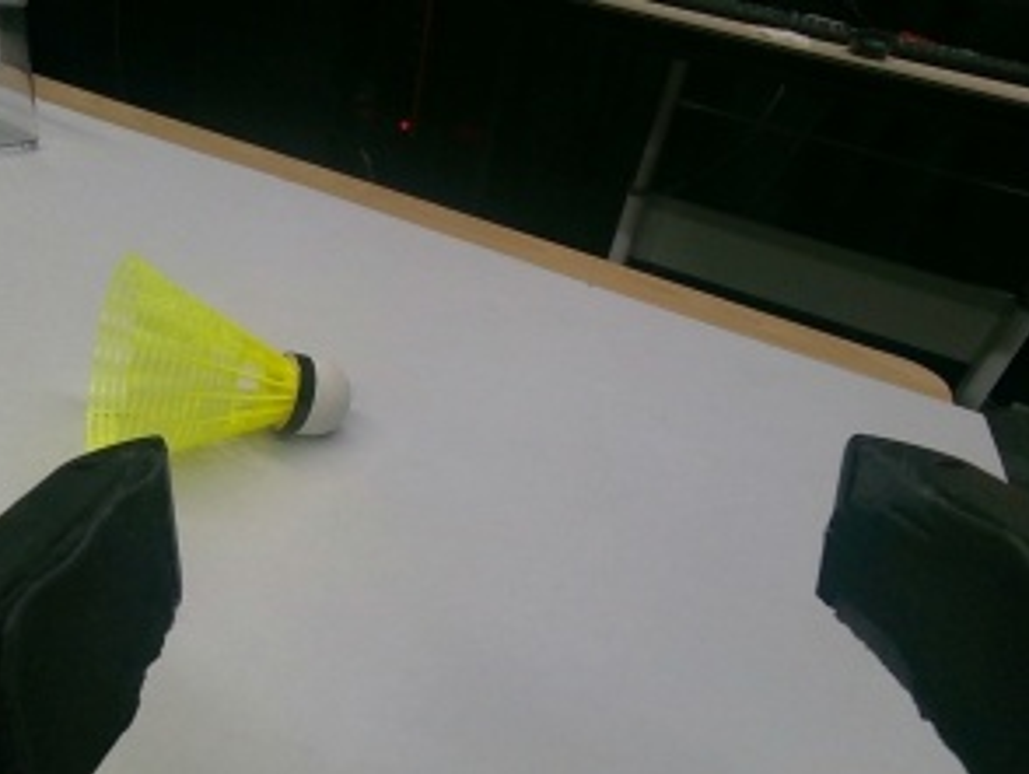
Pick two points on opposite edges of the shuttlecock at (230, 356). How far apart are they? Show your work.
Physical size ≈ 7.0 cm
Edges: (94, 351), (325, 360)
Size in the image = √((325 - 94)² + (360 - 351)²) = 231 px
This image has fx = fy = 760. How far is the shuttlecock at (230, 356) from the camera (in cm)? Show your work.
Depth = focal length × physical size / size in the image = 760 × 7.0 / 231 = 23.0 cm
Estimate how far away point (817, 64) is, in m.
1.07
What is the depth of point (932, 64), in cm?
111.2
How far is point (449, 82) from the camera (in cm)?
175.1
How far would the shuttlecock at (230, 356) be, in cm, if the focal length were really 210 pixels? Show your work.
Depth = focal length × physical size / size in the image = 210 × 7.0 / 231 = 6.4 cm
